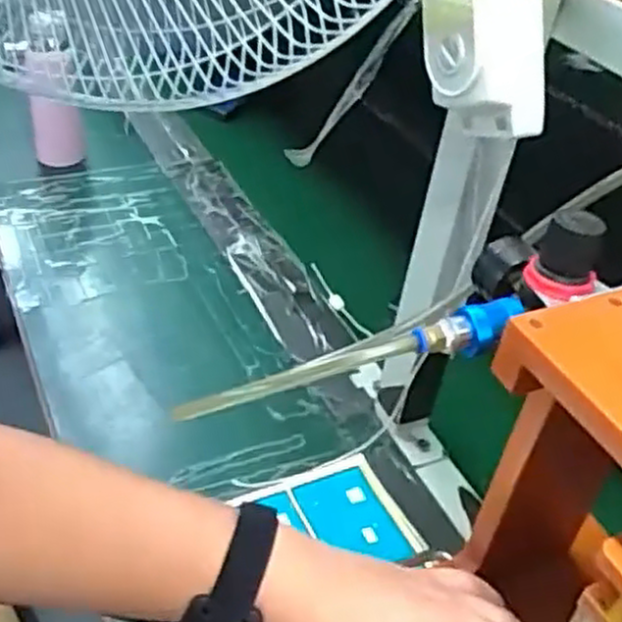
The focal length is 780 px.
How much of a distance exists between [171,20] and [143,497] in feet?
0.816

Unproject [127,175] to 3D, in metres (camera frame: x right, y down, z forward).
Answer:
(-0.271, -0.200, 1.123)

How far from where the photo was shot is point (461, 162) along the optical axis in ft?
1.977

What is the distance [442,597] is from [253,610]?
95 mm

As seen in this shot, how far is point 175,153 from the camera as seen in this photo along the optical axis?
119.0 cm

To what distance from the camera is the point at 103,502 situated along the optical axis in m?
0.417

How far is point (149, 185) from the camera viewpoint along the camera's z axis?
1.113 metres

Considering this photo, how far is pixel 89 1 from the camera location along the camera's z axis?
0.375 metres

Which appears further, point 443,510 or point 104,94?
point 443,510

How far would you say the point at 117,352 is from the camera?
0.838m

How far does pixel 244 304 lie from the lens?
93.0 centimetres

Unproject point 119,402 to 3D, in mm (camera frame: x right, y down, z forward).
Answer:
(-195, 93, 787)

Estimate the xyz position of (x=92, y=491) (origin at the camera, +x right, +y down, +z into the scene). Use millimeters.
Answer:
(-117, 96, 419)

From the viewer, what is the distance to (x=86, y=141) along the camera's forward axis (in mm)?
1261

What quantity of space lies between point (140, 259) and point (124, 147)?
32.7 centimetres

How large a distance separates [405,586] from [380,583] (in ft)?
0.045

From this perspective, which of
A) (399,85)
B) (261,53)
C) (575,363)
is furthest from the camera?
(399,85)

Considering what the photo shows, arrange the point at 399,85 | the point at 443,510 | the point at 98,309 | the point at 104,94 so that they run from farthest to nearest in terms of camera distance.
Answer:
the point at 399,85
the point at 98,309
the point at 443,510
the point at 104,94

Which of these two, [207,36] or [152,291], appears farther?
[152,291]

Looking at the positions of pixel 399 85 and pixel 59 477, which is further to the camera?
pixel 399 85

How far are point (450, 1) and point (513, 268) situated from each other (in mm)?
186

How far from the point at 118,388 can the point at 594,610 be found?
54.5 cm

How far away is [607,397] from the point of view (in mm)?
338
